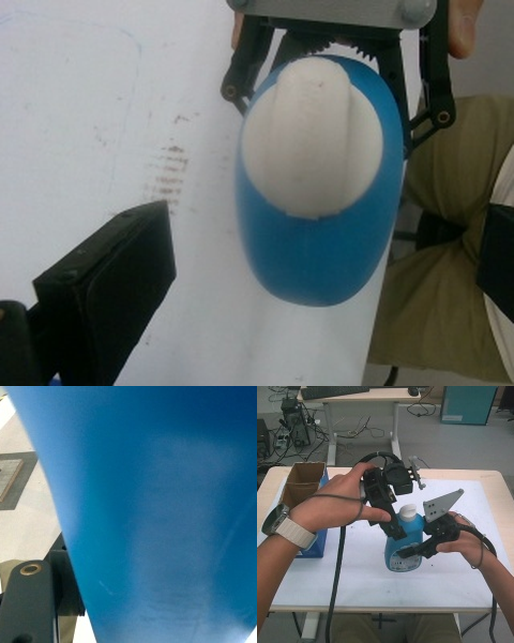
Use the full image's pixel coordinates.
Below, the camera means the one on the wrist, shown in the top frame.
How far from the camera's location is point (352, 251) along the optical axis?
0.099 metres

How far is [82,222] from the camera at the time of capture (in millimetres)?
390

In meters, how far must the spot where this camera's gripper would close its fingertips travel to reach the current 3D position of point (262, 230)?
0.022

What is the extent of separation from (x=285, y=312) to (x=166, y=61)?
29.4 centimetres

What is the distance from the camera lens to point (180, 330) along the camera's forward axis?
367mm

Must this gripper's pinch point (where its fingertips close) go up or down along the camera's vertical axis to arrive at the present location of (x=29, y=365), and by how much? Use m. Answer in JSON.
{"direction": "down", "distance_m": 0.018}

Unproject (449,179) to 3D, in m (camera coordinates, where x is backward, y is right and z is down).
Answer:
(-0.449, 0.260, -0.018)

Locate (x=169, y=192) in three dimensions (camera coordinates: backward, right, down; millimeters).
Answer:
(-379, -91, -1)

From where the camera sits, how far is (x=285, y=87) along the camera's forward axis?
7.7 cm

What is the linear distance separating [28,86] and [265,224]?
1.373 ft

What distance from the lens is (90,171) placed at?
1.287 ft

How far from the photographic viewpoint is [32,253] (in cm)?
39.6

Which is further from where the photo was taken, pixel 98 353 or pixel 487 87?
pixel 487 87

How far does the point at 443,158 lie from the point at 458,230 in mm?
137

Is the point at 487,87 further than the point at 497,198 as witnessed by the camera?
Yes

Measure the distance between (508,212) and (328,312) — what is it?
0.290 m

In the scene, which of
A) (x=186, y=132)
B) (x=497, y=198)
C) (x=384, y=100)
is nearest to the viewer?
(x=384, y=100)

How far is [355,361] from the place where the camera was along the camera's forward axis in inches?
13.35

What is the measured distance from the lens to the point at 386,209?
0.098 meters

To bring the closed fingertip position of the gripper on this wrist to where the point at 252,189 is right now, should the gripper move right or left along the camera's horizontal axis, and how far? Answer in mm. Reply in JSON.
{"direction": "left", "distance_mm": 21}

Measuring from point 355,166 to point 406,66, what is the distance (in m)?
0.331

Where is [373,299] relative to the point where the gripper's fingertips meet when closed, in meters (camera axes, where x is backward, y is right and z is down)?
(-0.230, 0.097, 0.100)

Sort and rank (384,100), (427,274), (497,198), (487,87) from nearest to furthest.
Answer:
1. (384,100)
2. (497,198)
3. (427,274)
4. (487,87)

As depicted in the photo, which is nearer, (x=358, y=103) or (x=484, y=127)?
(x=358, y=103)

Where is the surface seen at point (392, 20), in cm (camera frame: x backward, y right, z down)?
(-8.5, 3.4, -4.4)

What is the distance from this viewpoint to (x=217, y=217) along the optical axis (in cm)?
37.0
